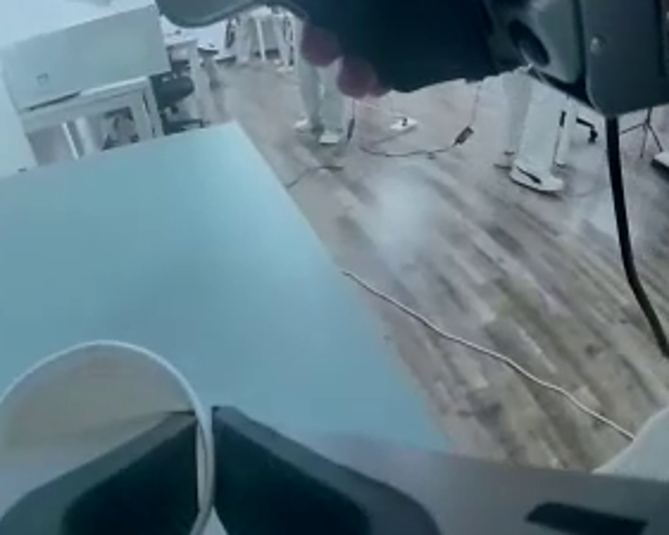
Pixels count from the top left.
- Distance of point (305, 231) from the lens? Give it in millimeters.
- 374 millimeters
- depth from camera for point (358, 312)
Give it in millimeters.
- 293 millimeters
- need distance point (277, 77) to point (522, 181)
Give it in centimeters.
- 303.8 centimeters
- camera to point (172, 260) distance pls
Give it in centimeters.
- 32.4 centimeters
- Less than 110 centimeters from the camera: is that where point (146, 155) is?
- yes
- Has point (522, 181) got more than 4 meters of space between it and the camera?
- no
